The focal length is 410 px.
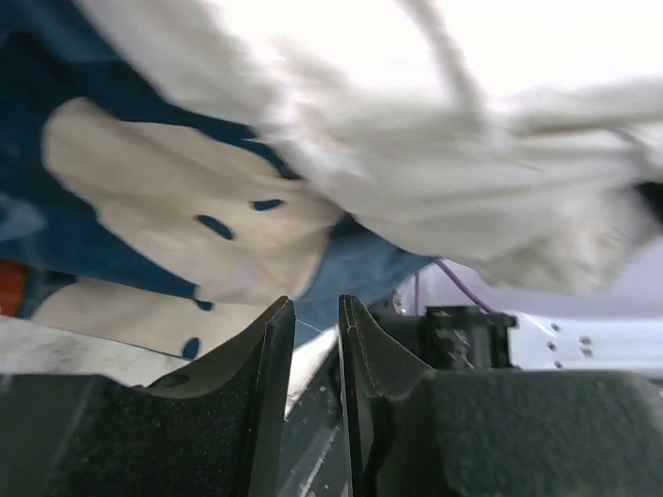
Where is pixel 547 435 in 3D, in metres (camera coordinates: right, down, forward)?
(0.016, 0.014, 0.030)

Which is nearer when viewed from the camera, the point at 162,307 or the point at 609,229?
the point at 609,229

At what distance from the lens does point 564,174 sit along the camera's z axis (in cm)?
12.0

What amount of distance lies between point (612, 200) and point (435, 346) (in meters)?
0.285

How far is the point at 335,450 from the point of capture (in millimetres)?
375

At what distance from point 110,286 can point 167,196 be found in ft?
0.200

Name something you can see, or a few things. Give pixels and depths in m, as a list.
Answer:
- pillow (466, 155): 0.120 m

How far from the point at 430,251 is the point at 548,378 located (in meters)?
0.139

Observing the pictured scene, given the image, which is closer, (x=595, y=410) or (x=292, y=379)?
(x=595, y=410)

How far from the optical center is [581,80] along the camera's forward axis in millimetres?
97

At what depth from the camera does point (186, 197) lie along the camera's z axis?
16.8cm

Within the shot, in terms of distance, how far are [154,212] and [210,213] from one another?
24 millimetres

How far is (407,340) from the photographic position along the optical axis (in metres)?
0.427

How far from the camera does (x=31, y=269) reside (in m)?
0.158

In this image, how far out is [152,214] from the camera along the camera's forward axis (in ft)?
0.514

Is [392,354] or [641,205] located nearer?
[392,354]

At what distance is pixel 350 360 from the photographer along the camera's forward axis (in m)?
0.089

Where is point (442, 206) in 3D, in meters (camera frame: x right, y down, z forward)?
(0.038, -0.017, 0.143)
